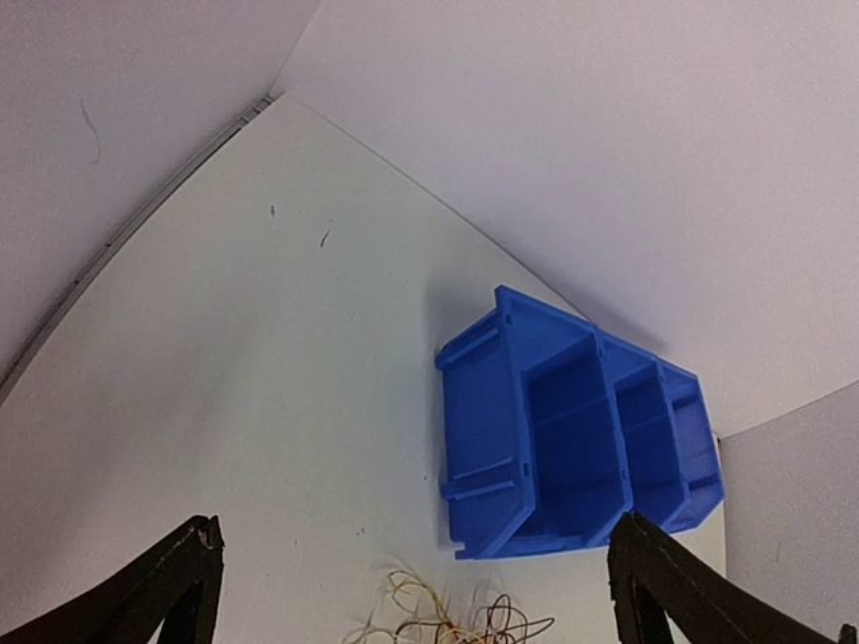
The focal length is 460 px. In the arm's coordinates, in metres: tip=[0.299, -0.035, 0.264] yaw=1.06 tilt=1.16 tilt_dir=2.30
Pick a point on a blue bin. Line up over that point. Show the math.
Blue bin: pixel (573, 430)
Where the gripper would land: (196, 559)
Offset right in the picture ≈ 0.344 m
Offset up in the picture ≈ 0.156 m
Picture right, in the arm's axes = (cos(yaw), sin(yaw)) = (cos(1.06), sin(1.06)) = (0.489, 0.872)
Picture up, in the arm's axes = (-sin(yaw), cos(yaw)) = (-0.872, 0.489)
Move = offset right · picture right + offset up · picture up = 0.344 · (0.489, 0.872) + 0.156 · (-0.872, 0.489) = (0.032, 0.376) m
Goal = tip + move = (0.299, -0.035) + (0.032, 0.376) = (0.331, 0.341) m
Distance to move = √(0.032² + 0.376²) = 0.377 m
Already lined up (within 0.02 m)? 0.377 ≥ 0.02, so no
